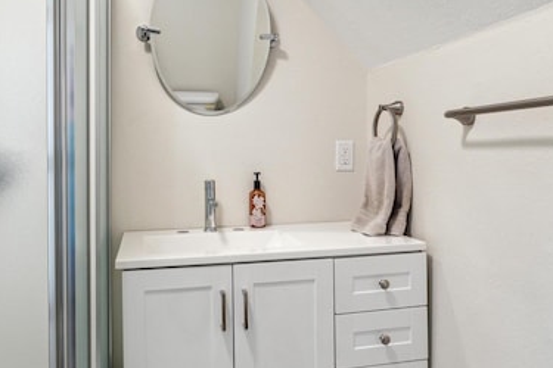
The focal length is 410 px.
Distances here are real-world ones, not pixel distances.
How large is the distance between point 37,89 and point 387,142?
109 centimetres

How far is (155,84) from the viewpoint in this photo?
1.50 metres

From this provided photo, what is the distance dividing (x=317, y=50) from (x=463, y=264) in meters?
0.97

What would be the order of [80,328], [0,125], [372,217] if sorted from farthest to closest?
[372,217], [80,328], [0,125]

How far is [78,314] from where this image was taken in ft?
2.98

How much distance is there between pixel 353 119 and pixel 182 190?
0.76 meters

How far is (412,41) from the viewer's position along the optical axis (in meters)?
1.35

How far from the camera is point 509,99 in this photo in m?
1.03

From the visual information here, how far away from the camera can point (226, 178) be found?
5.18 feet

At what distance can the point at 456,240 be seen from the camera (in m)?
1.24

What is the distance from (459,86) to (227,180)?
86 cm

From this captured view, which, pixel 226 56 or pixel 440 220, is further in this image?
pixel 226 56

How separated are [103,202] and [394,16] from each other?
3.68ft

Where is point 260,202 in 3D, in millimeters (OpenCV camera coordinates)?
(-66, 69, 1575)

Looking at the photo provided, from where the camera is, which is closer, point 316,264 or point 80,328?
point 80,328

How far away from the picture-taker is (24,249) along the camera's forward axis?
0.69 meters

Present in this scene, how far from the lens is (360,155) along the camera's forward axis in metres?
1.73

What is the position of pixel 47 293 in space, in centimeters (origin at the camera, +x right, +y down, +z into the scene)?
(-41, 20, 72)

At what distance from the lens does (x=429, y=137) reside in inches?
52.6

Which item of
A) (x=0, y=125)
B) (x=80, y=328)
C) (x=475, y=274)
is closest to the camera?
(x=0, y=125)

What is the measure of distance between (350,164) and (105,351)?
3.75ft

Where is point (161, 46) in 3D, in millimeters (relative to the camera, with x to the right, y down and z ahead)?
(-433, -518, 1490)

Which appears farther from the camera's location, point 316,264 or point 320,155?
point 320,155
